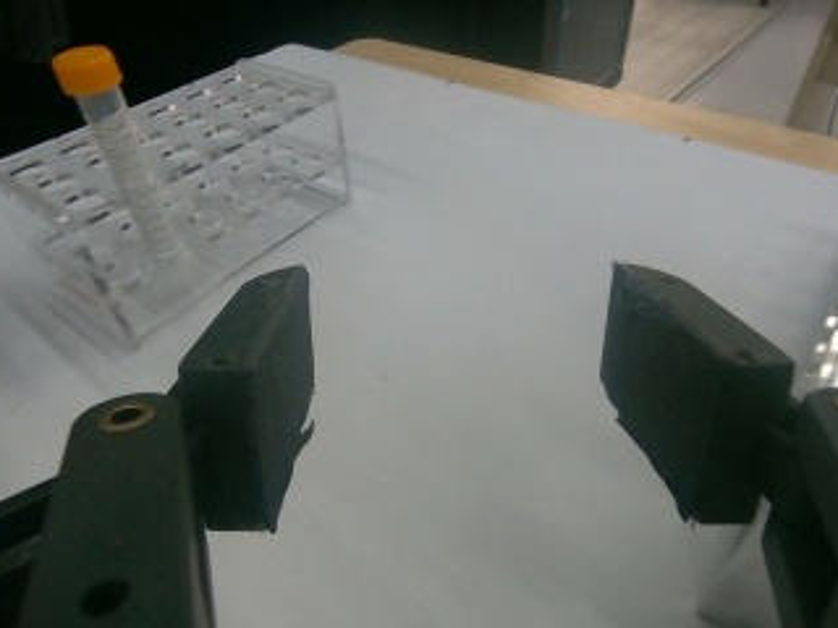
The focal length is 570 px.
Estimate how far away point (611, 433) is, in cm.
22.1
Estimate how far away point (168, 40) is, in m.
0.849
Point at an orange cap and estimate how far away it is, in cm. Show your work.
Pixel: (85, 66)
Edges: (59, 79), (114, 60)
Size in pixels = sqrt((114 - 59)**2 + (79 - 60)**2) = 58 px
Real size ~ 2.1 cm
Distance = focal length * real size / size in pixels = 570 * 2.1 / 58 = 20.6 cm
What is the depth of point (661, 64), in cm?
230.1
